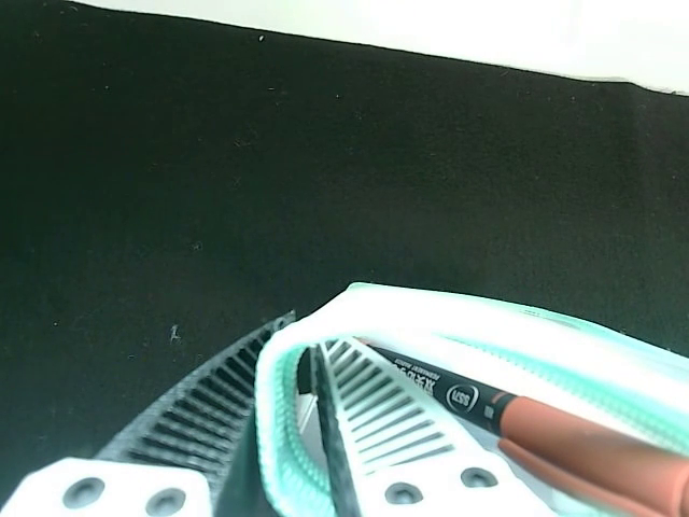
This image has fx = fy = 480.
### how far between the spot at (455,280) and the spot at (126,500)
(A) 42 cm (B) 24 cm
B

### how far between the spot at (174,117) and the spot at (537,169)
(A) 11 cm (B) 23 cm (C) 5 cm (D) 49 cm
B

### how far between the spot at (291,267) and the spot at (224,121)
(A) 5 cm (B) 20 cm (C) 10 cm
C

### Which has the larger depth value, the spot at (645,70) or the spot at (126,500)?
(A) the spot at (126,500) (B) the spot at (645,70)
B

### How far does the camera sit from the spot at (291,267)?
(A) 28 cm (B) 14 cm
A

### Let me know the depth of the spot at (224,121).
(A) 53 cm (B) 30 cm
B

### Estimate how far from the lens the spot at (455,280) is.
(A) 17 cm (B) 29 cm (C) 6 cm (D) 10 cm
B

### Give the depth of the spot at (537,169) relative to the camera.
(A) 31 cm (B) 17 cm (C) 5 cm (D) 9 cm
A

